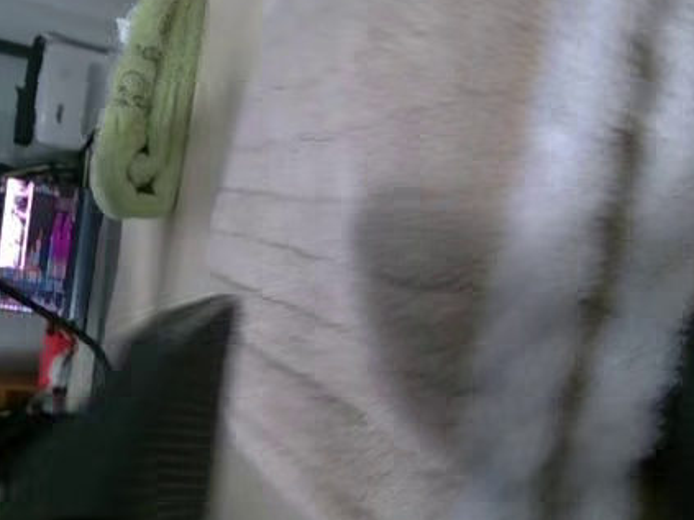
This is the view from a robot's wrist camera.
between the spot at pixel (425, 263) and the spot at pixel (297, 391) which is further from camera Answer: The spot at pixel (297, 391).
Which one is farther, camera-wise: the spot at pixel (639, 140) or the spot at pixel (460, 230)? Answer: The spot at pixel (460, 230).
How far back from the lens is the spot at pixel (435, 360)? (Unit: centimetres) No need to be exact. Don't use digits. Answer: Ten centimetres.
